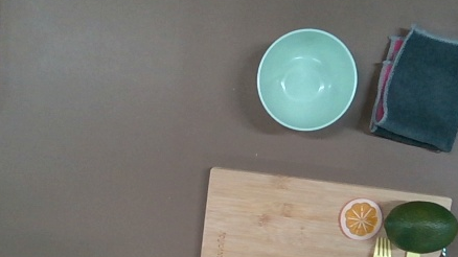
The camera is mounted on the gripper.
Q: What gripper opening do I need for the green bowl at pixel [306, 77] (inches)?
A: 4.7 in
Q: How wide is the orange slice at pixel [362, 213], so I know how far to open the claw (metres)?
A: 0.056 m
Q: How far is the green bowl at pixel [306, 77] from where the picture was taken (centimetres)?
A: 52.3 cm
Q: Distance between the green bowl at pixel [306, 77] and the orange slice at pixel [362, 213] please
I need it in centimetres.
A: 19.5 cm
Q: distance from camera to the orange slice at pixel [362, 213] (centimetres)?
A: 54.5 cm
